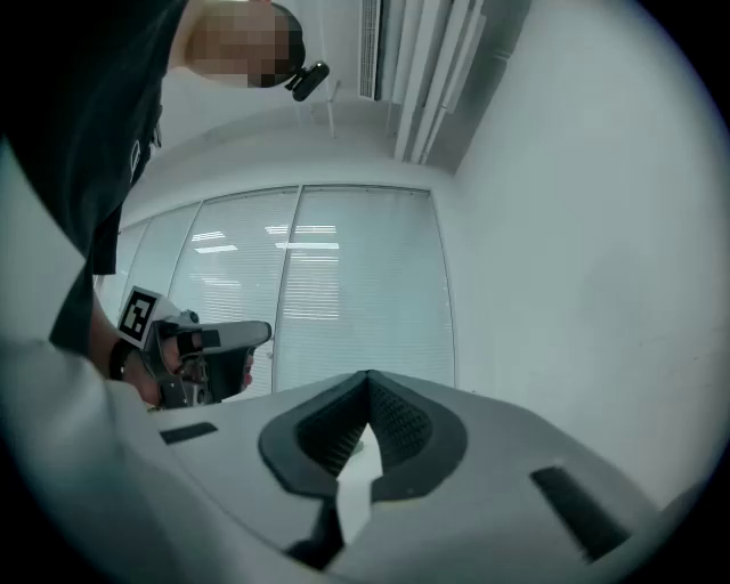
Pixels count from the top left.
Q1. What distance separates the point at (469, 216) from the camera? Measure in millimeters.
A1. 1217 millimeters

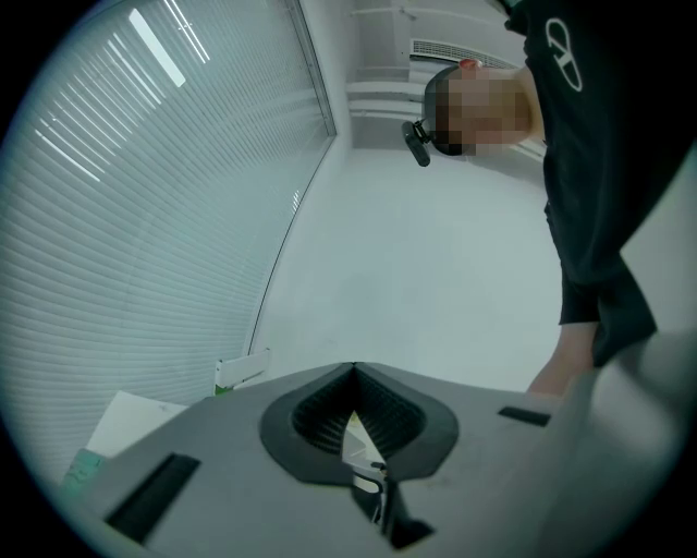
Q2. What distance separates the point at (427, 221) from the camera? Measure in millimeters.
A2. 1027 millimeters

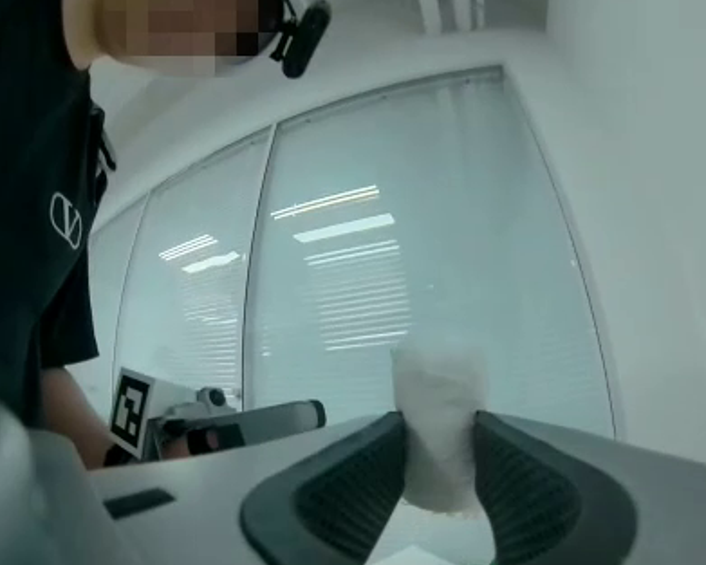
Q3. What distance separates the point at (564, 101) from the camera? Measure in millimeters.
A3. 685 millimeters

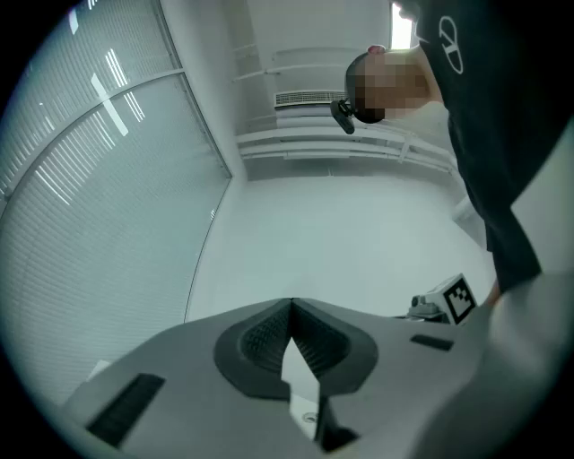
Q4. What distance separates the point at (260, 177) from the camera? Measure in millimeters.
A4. 1776 millimeters

